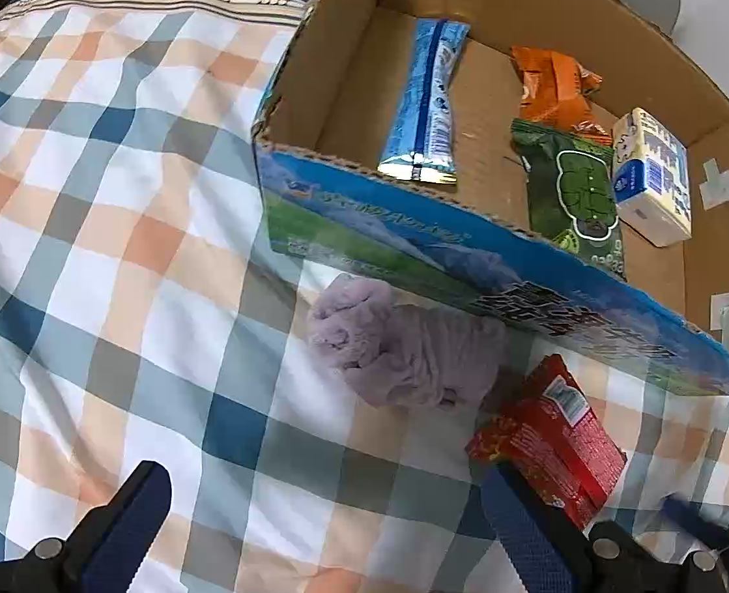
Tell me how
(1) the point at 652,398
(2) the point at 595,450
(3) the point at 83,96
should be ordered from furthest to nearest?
(1) the point at 652,398 → (3) the point at 83,96 → (2) the point at 595,450

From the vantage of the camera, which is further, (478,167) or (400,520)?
(478,167)

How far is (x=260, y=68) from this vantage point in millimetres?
244

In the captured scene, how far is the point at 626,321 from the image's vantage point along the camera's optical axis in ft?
0.511

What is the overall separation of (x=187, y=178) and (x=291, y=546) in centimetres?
21.7

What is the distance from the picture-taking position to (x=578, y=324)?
0.605 feet

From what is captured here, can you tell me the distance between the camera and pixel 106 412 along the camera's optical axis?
0.570 ft

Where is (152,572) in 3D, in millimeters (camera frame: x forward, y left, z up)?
(157, 114, -148)

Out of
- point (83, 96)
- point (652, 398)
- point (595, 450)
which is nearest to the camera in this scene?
point (595, 450)

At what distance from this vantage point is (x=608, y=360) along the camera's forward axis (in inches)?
8.98

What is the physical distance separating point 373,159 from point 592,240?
0.140 metres

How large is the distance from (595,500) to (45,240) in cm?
36.0

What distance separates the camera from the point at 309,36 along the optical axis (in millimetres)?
135

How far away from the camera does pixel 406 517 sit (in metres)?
0.196

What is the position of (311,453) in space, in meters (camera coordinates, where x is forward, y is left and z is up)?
(0.194, 0.026, -0.080)

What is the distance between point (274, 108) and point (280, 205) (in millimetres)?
41

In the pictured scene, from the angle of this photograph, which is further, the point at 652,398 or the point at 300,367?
the point at 652,398

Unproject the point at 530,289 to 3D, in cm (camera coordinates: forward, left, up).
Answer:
(16.3, -7.2, 0.5)

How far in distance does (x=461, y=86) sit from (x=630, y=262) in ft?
0.603

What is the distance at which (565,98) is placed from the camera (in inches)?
9.35

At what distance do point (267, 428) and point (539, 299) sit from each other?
147 millimetres

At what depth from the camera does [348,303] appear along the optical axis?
0.613ft

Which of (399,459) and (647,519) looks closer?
(399,459)
